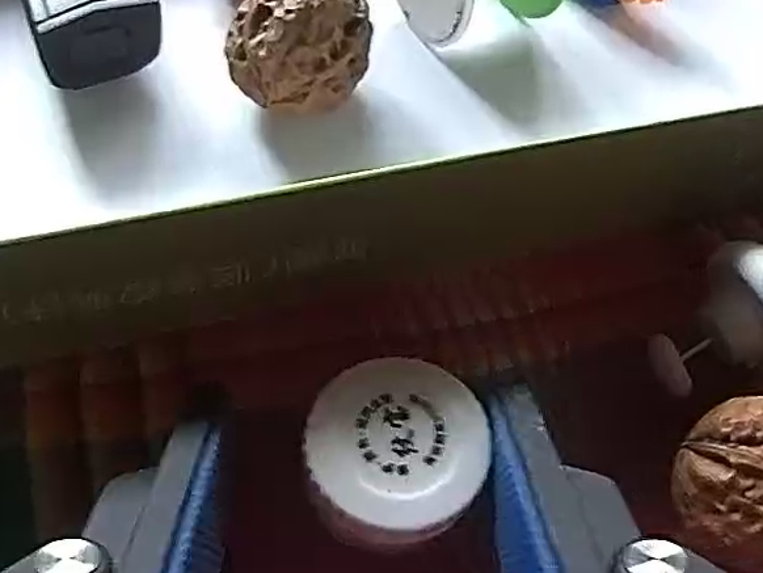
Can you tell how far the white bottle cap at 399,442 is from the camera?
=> Roughly 11 cm from the viewpoint.
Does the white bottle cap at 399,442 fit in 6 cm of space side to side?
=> yep
